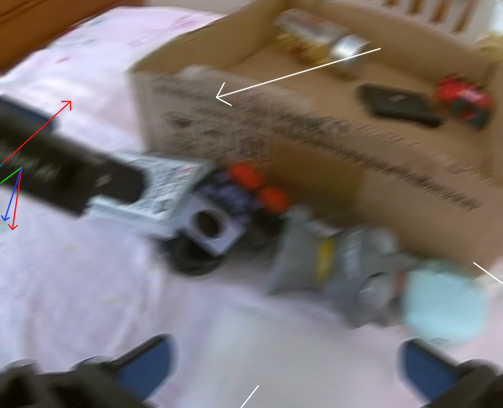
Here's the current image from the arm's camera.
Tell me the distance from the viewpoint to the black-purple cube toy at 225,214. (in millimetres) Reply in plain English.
Roughly 173 mm from the viewpoint.
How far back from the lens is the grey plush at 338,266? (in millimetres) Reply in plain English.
That's 165 mm.
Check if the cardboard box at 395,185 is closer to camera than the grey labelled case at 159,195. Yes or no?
Yes.
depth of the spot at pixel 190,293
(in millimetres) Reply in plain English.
Estimated at 190 mm.
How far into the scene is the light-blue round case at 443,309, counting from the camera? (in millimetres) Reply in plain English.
About 165 mm from the camera.
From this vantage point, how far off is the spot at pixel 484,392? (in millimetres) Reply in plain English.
60 mm.
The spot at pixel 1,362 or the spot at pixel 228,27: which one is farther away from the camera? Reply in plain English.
The spot at pixel 228,27.
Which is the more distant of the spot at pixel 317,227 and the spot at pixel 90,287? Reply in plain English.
The spot at pixel 317,227.
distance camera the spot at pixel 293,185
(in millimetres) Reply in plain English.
208 mm or so.
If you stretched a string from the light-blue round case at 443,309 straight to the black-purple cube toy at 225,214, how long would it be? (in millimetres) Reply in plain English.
roughly 127 mm
